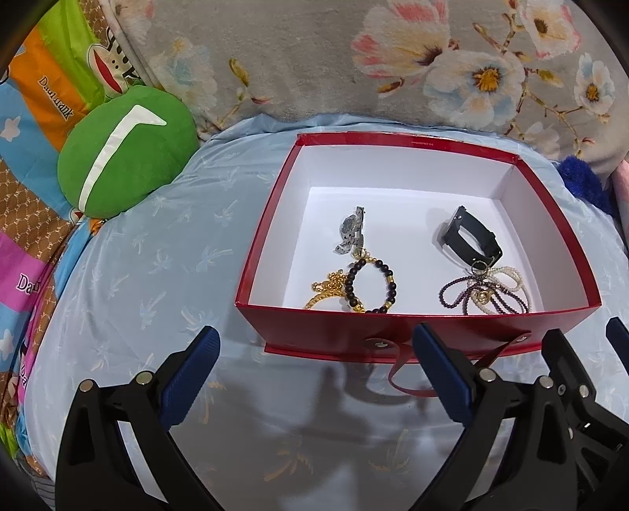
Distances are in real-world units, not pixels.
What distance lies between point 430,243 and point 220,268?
25.6 cm

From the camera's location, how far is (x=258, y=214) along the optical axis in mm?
334

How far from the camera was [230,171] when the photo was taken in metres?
0.404

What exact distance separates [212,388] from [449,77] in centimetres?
58.4

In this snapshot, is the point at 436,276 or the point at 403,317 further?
the point at 436,276

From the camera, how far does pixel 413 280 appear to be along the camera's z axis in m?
0.240

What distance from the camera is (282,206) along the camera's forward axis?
238 millimetres

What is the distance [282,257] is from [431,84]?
42.1 centimetres

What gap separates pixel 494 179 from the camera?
278 mm

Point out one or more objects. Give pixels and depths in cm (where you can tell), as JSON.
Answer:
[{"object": "black watch", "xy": [470, 236]}, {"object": "coloured quilt", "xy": [24, 220]}, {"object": "red box", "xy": [393, 326], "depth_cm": 13.6}, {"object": "black bead bracelet", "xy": [370, 285]}, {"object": "green round cushion", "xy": [122, 151], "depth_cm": 35.4}, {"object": "gold chain", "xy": [328, 289]}]

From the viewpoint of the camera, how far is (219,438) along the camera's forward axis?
0.158 metres

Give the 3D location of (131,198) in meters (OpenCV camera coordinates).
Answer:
(-0.392, -0.122, 0.398)

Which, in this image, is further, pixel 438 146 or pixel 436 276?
pixel 438 146

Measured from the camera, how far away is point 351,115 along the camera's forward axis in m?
0.437

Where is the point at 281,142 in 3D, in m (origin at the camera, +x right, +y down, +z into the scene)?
(-0.065, -0.221, 0.437)

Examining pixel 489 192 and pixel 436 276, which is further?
pixel 489 192

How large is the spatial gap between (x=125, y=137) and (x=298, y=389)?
1.833 ft

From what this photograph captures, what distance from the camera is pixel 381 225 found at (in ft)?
0.960
